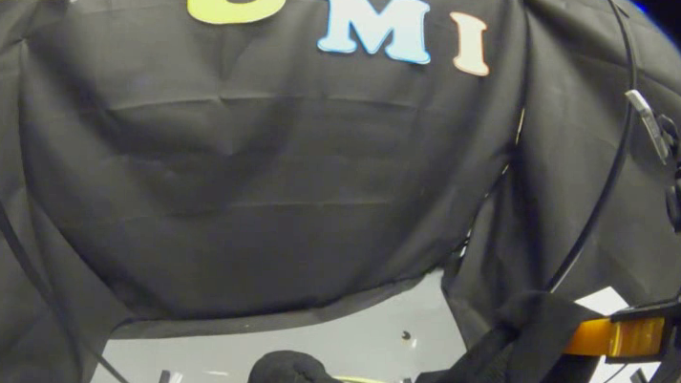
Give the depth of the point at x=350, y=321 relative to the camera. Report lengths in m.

0.989m

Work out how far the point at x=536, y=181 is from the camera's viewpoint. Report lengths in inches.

34.7in

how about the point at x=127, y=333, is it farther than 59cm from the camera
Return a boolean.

true

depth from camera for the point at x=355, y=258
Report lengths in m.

1.016m

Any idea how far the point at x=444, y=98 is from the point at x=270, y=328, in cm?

101.3cm

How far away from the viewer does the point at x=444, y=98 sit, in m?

0.810m

